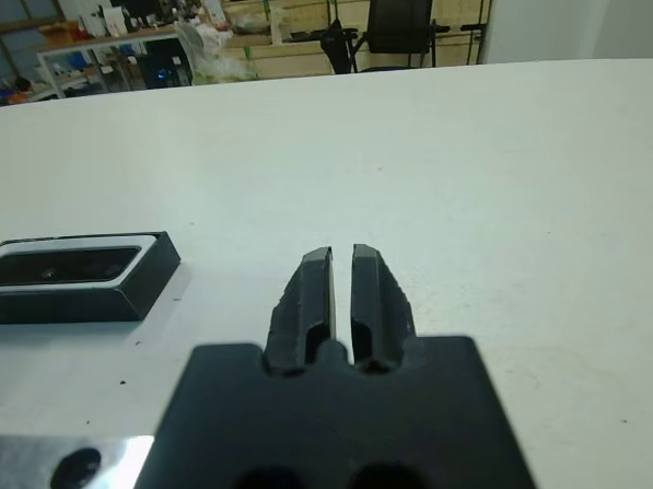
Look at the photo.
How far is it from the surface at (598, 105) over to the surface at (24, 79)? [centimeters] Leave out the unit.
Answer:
516.4
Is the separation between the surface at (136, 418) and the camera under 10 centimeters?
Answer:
No
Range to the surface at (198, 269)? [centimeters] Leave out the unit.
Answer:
19.3
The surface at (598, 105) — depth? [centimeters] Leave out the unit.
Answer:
35.7
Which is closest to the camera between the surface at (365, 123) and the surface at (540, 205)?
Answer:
surface at (540, 205)
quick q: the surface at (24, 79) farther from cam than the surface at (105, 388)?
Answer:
Yes
